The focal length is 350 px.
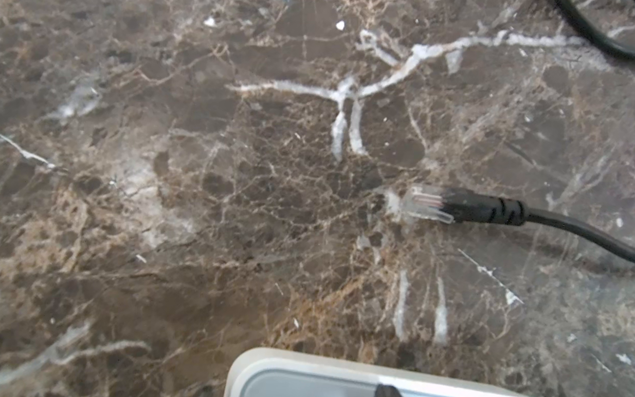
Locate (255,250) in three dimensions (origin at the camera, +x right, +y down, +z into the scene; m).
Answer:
(-0.022, 0.017, 0.120)

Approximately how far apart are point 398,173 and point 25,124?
0.134m

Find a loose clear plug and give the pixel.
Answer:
[428, 205]

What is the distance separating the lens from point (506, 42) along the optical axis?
17.8 centimetres

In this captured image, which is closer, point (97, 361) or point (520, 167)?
point (97, 361)

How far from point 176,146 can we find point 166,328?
5.8 cm

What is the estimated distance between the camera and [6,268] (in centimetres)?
9.7

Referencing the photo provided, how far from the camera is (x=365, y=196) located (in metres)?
0.137

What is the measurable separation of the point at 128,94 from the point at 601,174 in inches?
8.35

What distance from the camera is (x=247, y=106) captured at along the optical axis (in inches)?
5.18

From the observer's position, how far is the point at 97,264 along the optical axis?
10.4cm

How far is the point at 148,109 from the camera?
12.0cm

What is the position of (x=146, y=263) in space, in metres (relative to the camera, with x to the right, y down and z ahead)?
(-0.056, 0.020, 0.109)

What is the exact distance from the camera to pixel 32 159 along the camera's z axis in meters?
0.106

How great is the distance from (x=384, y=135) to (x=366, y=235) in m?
0.040

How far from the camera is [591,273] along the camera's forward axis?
0.526 feet

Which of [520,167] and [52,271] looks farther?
[520,167]

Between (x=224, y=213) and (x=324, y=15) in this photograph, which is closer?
(x=224, y=213)
